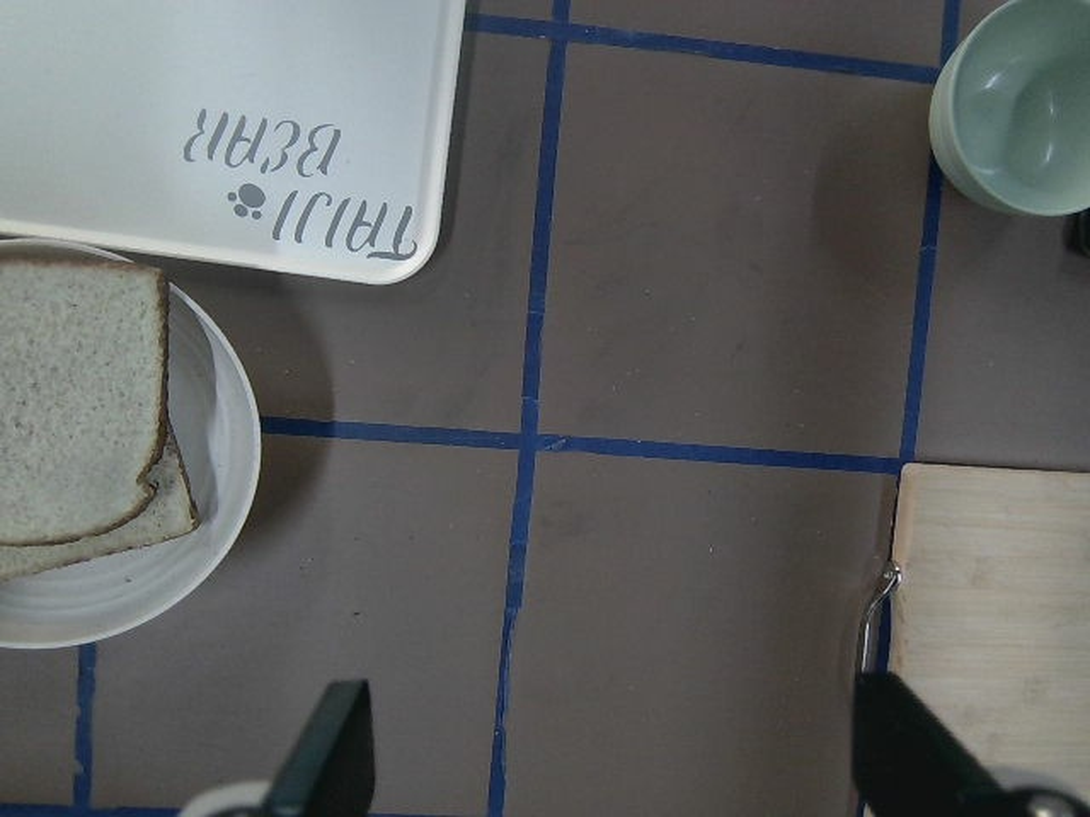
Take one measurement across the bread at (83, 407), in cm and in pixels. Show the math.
Physical size ~ 13.5 cm
Edges: (83, 262), (83, 538)
Size in the image = 538 - 262 = 276 px
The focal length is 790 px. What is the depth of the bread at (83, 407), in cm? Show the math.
Distance = focal length * physical size / size in the image = 790 * 13.5 / 276 = 38.6 cm
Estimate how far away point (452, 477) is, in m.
0.467
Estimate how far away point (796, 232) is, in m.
0.475
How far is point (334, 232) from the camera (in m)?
0.449
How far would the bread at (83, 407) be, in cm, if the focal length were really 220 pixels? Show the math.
Distance = focal length * physical size / size in the image = 220 * 13.5 / 276 = 10.8 cm
